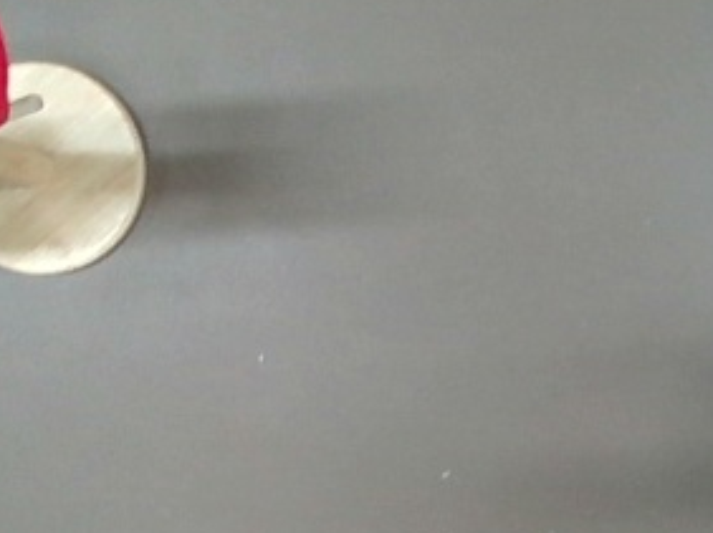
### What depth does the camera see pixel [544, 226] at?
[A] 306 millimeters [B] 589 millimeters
B

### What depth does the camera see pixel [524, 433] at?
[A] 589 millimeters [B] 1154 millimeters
A

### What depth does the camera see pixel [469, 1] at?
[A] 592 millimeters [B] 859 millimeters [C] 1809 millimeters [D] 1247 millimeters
A

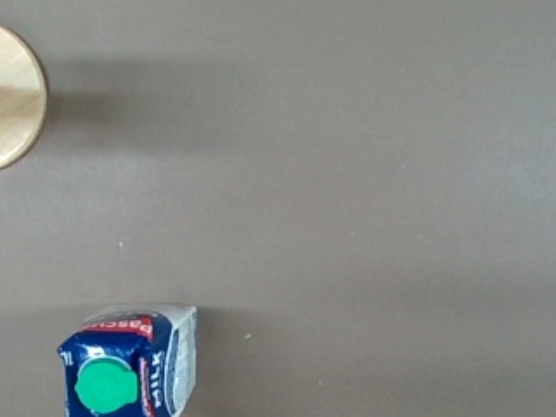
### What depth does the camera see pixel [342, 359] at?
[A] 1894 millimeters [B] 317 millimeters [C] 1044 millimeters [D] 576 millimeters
D

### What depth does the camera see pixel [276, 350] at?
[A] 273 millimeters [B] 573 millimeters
B

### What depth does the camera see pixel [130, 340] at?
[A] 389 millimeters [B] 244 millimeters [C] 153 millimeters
A

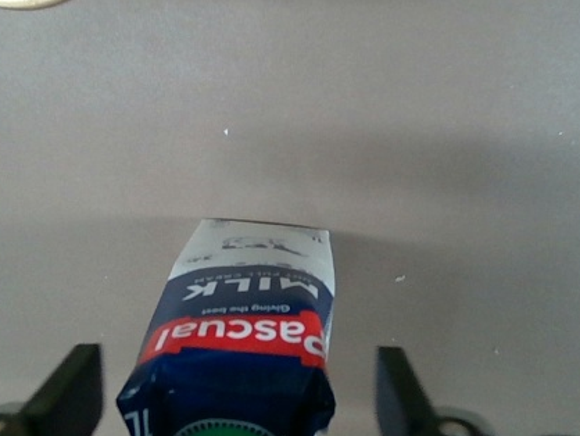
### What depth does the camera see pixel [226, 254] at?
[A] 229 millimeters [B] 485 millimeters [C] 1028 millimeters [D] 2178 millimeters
A

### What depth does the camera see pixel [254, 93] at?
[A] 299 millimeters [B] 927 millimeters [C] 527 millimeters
A

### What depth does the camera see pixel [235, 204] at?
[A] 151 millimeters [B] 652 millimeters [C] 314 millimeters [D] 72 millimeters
C

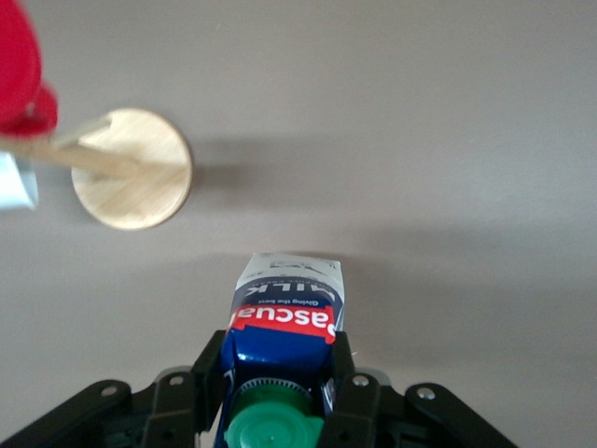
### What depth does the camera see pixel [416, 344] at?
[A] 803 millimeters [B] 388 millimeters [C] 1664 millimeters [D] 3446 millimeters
B

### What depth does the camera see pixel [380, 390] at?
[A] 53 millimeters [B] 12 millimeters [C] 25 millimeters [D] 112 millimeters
D

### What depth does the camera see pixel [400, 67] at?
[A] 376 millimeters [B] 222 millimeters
A

